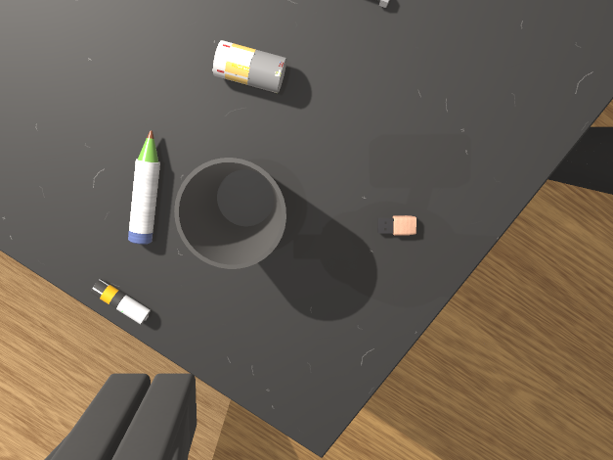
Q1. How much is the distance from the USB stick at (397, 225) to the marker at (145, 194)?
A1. Looks like 19.9cm.

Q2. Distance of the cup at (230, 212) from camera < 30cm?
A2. No.

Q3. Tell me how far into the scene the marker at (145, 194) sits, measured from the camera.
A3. The depth is 38.6cm.

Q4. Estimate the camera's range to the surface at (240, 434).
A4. It's about 137.0cm away.

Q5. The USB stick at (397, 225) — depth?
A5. I'd estimate 39.7cm.

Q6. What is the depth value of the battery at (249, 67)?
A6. Depth: 35.8cm.

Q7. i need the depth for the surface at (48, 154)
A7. About 39.9cm from the camera.

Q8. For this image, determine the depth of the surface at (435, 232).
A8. Maybe 40.7cm.

